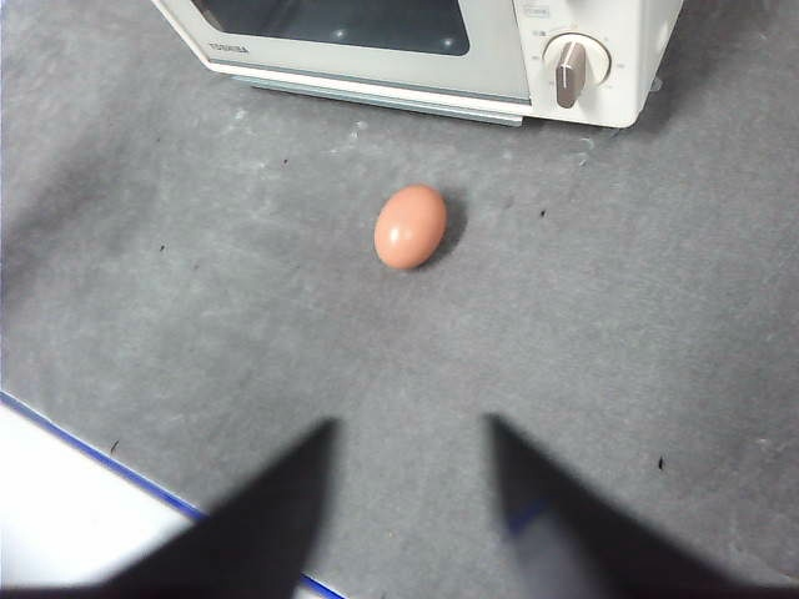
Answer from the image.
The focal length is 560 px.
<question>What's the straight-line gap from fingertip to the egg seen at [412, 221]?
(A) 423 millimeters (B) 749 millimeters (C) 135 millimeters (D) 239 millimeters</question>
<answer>D</answer>
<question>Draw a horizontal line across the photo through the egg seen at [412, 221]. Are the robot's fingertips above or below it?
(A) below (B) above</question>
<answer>A</answer>
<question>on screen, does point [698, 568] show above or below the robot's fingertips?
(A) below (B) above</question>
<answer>A</answer>
